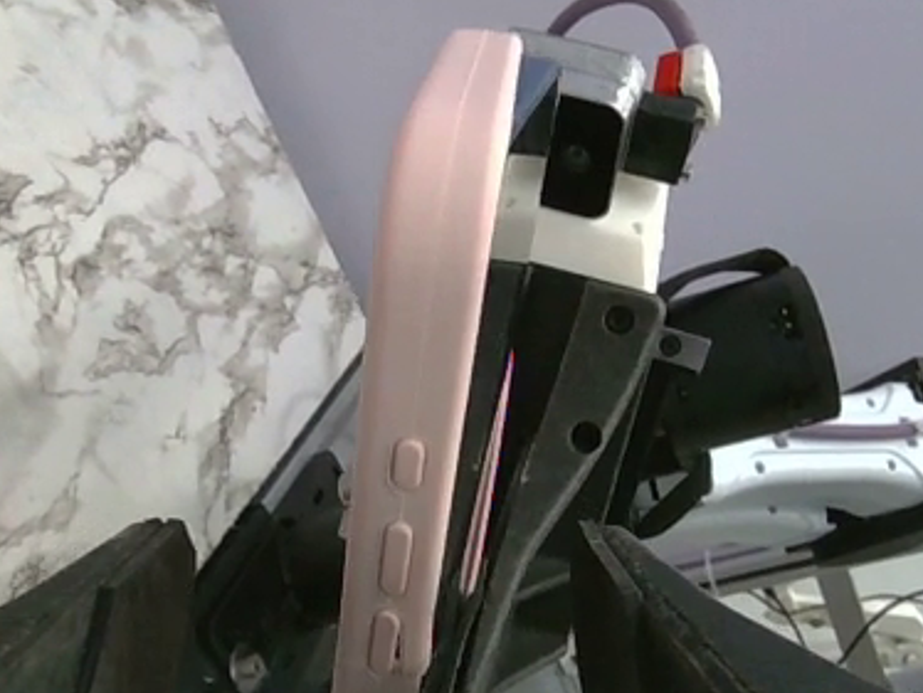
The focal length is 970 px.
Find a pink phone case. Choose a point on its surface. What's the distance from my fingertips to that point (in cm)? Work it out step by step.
Where the fingertips would meet: pixel (376, 546), depth ≈ 14.9 cm
Pink phone case: pixel (442, 196), depth ≈ 10.0 cm
Forward = object depth - fingertip depth = 10.0 - 14.9 = -4.9 cm
Right of the fingertips ≈ 0.9 cm
Down from the fingertips ≈ -4.2 cm
Straight-line distance = √(forward² + right² + down²) = √((-4.9)² + 0.9² + (-4.2)²) = 6.5 cm
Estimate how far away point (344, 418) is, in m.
0.70
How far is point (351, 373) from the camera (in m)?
0.73
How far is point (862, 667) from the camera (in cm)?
84.2
